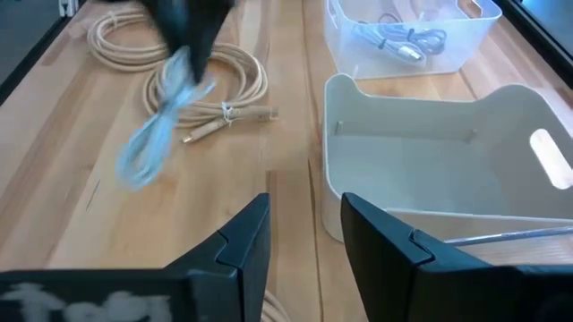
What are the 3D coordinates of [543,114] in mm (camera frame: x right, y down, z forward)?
(221, -39, 249)

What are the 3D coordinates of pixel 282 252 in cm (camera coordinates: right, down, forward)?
(-0.3, 7.9, 24.8)

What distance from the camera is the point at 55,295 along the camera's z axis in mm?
36

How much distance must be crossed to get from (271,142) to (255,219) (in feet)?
0.786

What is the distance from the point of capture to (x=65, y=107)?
342 mm

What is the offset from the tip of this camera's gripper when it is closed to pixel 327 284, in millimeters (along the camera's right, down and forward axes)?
(23, 82, 125)

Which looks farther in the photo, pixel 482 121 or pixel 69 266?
pixel 482 121

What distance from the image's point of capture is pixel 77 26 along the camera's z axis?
0.444 m

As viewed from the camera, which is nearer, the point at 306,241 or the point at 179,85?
the point at 179,85

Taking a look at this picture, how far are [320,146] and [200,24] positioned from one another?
0.544ft

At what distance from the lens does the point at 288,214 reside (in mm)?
269

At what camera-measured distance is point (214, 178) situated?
290mm

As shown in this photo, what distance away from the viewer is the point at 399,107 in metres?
0.290

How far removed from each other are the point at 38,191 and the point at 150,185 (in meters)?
0.105

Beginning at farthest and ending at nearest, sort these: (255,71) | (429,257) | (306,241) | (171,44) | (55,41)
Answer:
(55,41) > (255,71) > (306,241) > (171,44) > (429,257)

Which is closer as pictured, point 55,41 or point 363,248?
point 363,248

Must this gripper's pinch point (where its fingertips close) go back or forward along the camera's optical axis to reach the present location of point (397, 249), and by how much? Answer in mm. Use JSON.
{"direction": "back", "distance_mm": 43}

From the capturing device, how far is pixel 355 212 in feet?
0.296

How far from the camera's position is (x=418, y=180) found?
0.957 ft

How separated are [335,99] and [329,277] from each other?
15.9 centimetres

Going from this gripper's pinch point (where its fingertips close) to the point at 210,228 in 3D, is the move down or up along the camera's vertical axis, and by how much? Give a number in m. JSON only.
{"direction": "down", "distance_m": 0.043}

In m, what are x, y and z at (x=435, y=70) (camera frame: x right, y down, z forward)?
(0.203, -0.121, 0.392)

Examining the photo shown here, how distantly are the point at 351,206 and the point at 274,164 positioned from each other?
0.211m

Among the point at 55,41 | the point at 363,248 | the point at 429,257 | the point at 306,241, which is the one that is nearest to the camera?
the point at 429,257

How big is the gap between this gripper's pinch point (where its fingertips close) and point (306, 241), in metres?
0.155

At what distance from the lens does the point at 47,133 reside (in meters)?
0.318

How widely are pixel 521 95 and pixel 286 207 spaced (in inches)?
9.28
